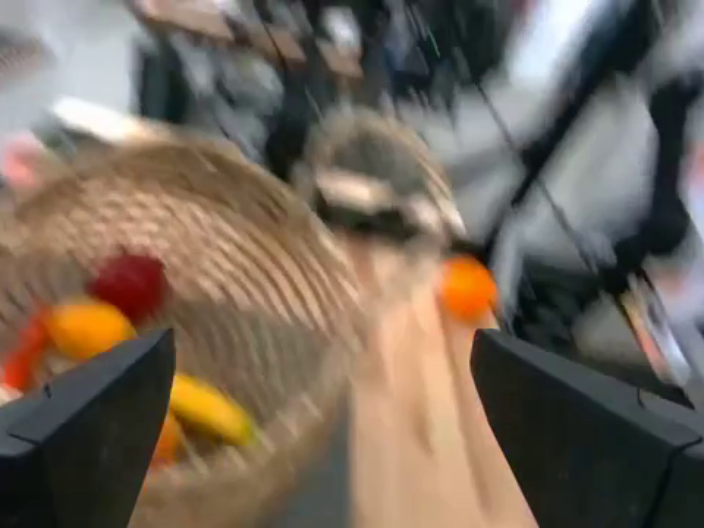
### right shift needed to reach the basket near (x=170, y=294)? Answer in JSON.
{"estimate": false}

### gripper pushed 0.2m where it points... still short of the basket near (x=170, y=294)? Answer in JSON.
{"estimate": true}

